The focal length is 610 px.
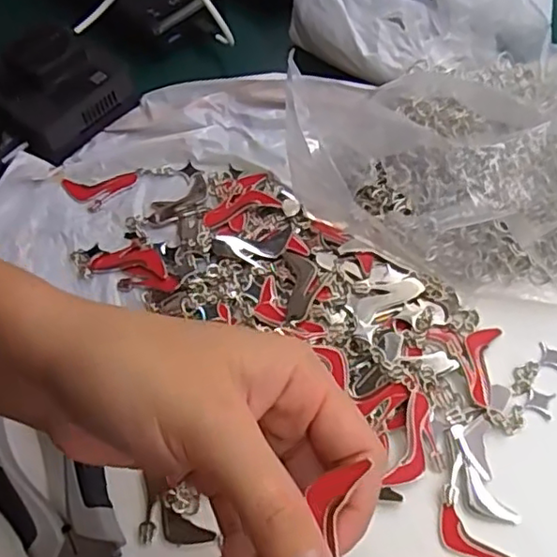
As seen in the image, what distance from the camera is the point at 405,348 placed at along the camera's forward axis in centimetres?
31.4

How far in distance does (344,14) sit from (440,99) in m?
0.088

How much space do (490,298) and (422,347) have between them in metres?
0.050

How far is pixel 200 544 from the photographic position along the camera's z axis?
0.277m

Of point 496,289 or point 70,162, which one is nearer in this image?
point 496,289

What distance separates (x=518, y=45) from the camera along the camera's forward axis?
0.388 meters

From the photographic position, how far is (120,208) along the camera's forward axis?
378 millimetres

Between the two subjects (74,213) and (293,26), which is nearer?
(74,213)

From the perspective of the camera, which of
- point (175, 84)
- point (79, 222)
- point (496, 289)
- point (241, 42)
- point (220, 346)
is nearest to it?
point (220, 346)

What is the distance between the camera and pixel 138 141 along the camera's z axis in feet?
1.308

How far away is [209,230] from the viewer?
35.7cm

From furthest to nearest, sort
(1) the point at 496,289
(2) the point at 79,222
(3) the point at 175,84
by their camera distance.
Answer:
(3) the point at 175,84 > (2) the point at 79,222 > (1) the point at 496,289

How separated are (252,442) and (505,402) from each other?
173 mm

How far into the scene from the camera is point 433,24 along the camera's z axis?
393mm

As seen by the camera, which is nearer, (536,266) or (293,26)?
(536,266)

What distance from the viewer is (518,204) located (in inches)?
13.21

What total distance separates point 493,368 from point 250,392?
164mm

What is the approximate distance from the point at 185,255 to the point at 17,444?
0.423 ft

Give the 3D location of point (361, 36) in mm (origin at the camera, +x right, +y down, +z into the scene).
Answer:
(54, -157, 394)

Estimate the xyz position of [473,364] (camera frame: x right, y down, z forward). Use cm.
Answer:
(9.8, 4.3, 31.0)

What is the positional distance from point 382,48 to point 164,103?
0.149 m

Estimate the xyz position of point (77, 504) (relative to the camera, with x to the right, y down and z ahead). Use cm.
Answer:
(-8.7, 9.8, 27.0)

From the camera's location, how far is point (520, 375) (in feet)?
1.014
